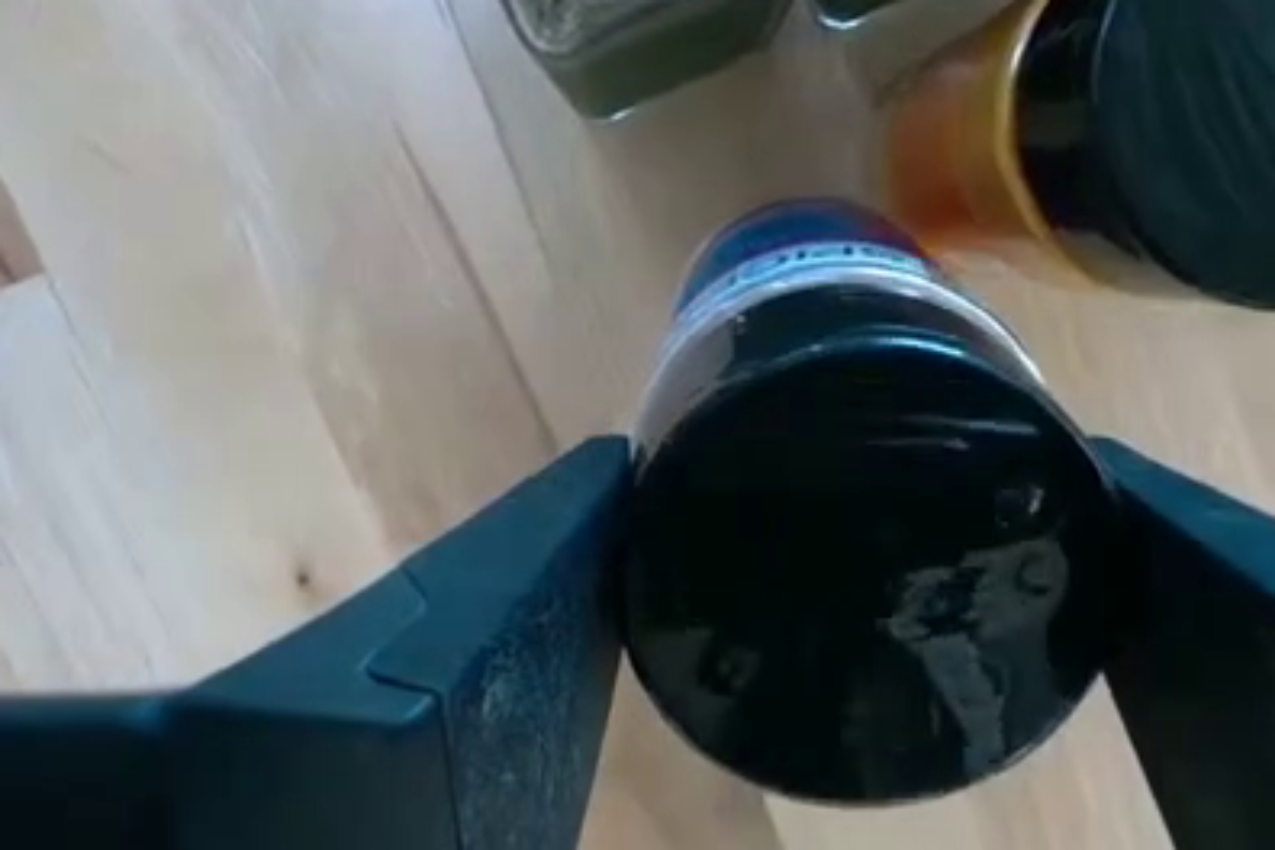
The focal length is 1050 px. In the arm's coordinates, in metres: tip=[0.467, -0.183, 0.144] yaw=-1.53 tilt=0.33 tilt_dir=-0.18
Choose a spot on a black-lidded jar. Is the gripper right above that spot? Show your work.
Black-lidded jar: at (864, 536)
Where the gripper would land: (860, 485)
Gap right in the image ~ -0.004 m
Gap up in the image ~ 0.000 m
Image right, in the arm's axes = (cos(yaw), sin(yaw)) = (cos(-1.53), sin(-1.53)) = (0.041, -0.999)
Image up, in the arm's axes = (-sin(yaw), cos(yaw)) = (0.999, 0.041)
Move = gap right * image right + gap up * image up = -0.004 * (0.041, -0.999) + 0.000 * (0.999, 0.041) = (0.000, 0.004) m
New position = tip + move = (0.467, -0.183) + (0.000, 0.004) = (0.467, -0.179) m
Distance to move = sqrt(0.000**2 + 0.004**2) = 0.004 m
Lined up (within 0.02 m)? 0.004 < 0.02, so yes
